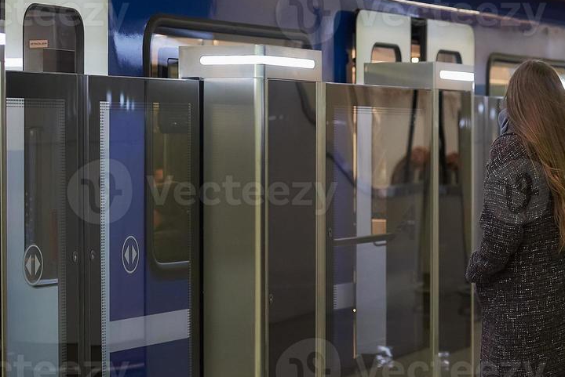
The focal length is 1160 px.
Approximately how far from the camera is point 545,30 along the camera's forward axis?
7.69 m

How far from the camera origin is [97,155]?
403 centimetres

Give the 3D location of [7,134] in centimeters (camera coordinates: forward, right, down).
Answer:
(380, -88, -17)

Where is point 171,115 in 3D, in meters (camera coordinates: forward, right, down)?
(4.26, -0.40, -0.26)

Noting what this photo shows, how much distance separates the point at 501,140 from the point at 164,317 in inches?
55.0

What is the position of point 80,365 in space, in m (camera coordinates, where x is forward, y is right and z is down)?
(3.99, -0.69, 0.60)

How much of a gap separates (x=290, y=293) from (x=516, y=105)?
121 cm

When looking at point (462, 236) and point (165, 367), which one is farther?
point (462, 236)

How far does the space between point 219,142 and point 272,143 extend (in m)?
0.20

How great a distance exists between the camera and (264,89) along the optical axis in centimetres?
427

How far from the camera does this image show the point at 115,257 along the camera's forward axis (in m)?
4.09

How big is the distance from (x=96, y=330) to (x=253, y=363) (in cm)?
63

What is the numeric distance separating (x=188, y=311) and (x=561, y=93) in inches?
63.0

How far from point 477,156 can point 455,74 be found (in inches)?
28.5

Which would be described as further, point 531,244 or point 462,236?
point 462,236

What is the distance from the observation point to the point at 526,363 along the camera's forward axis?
373 centimetres

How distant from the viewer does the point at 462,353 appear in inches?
220

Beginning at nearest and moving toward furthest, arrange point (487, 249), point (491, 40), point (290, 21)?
point (487, 249)
point (290, 21)
point (491, 40)

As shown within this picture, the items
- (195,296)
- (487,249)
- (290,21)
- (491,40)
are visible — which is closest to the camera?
(487,249)

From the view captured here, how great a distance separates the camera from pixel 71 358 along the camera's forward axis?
3.97 meters

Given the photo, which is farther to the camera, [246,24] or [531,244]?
[246,24]

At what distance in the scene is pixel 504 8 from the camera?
286 inches

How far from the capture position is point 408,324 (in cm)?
515
